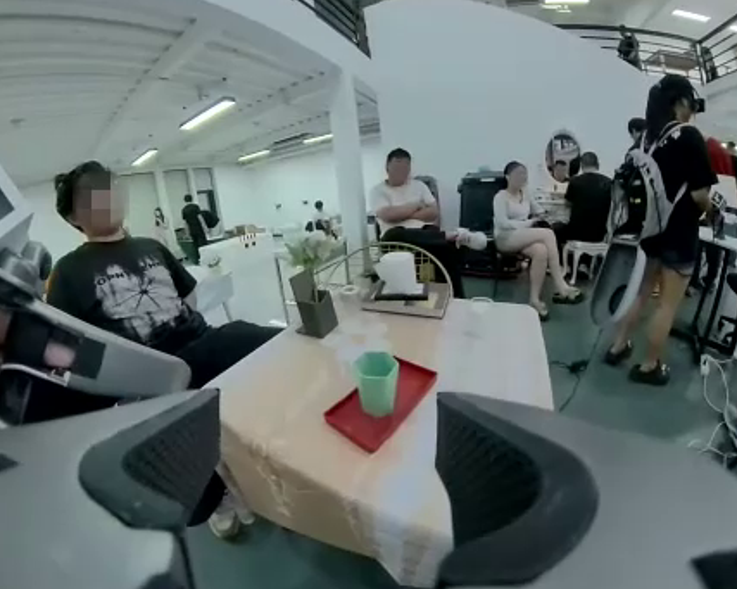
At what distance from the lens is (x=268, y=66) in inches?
81.34

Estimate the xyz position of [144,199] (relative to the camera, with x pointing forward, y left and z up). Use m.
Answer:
(3.713, 4.338, 1.770)

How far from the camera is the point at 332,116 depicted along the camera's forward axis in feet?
7.854

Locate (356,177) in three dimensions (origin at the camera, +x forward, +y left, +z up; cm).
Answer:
(259.0, 10.5, 124.2)

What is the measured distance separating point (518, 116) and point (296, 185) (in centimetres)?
418.7

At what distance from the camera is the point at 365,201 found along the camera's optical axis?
2849 millimetres

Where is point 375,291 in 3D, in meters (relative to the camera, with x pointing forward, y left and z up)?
(0.798, -0.022, 0.010)

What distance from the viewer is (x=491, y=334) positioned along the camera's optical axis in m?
0.600

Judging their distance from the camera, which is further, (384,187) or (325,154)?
(325,154)

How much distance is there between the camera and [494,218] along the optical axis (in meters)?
2.232

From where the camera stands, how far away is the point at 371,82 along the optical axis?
108.98 inches

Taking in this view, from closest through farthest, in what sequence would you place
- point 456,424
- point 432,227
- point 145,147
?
point 456,424
point 432,227
point 145,147

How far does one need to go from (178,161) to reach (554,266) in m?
6.092

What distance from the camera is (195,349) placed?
27.20 inches

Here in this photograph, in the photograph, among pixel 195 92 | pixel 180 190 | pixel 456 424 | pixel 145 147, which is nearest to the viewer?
pixel 456 424

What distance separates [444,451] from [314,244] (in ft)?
2.161

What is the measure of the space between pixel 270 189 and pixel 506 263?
4619 millimetres

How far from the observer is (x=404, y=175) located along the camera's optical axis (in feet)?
6.457

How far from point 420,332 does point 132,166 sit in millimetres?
5835

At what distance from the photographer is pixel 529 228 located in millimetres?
1978

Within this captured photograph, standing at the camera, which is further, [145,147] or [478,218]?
[145,147]

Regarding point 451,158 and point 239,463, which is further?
point 451,158

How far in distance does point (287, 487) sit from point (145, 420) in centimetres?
42.6
